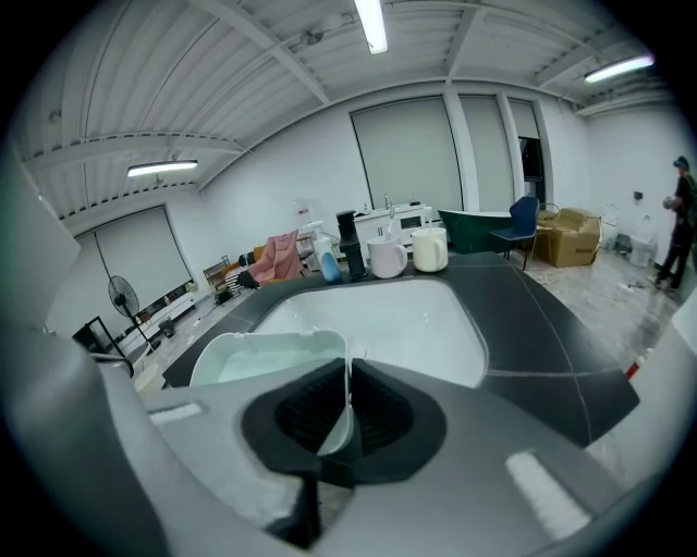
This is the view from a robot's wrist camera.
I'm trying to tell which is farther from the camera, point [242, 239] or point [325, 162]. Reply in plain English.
Comparing point [325, 162] and point [242, 239], the more distant object is point [242, 239].
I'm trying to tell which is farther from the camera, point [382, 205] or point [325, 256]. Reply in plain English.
Comparing point [325, 256] and point [382, 205], the more distant object is point [382, 205].
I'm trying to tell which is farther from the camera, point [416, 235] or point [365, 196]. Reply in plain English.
Comparing point [365, 196] and point [416, 235], the more distant object is point [365, 196].
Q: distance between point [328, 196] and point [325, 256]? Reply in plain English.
Point [328, 196] and point [325, 256] are 8.8 feet apart.
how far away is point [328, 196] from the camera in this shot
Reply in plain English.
By my estimate, point [328, 196] is 8.9 feet from the camera.
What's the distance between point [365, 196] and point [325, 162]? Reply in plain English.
Measured in 3D, the distance from point [365, 196] to point [325, 162] is 3.0 feet.
